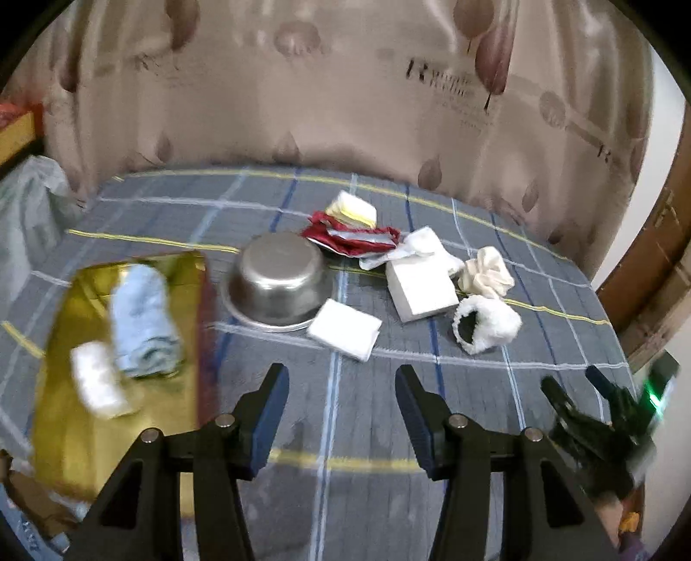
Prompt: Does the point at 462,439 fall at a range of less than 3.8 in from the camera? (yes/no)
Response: yes

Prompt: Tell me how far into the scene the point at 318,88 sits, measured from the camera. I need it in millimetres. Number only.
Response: 347

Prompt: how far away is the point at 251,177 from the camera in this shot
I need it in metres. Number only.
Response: 0.439

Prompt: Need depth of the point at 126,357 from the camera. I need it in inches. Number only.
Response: 6.5

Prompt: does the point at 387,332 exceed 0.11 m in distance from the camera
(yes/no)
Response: yes

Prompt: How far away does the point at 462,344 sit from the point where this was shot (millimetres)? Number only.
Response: 270

